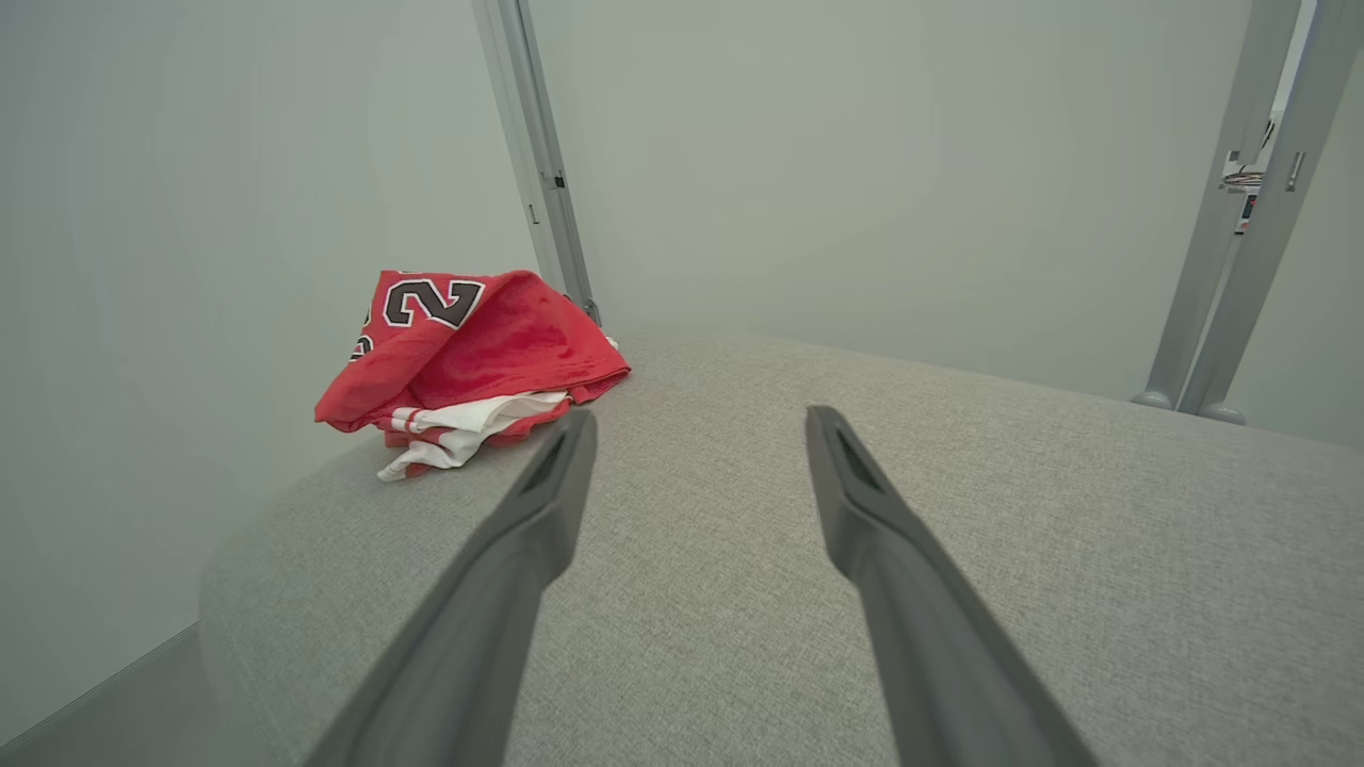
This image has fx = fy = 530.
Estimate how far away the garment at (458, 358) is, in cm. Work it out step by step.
Actual span ≈ 18.7 cm
Endpoints: (364, 328), (590, 400)
Span in pixels = sqrt((590 - 364)^2 + (400 - 328)^2) = 237 px
Distance from the camera = focal length * actual span / span in pixels = 530 * 18.7 / 237 = 41.8 cm
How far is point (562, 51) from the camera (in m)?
0.899
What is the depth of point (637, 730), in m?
0.215
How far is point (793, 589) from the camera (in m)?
0.256
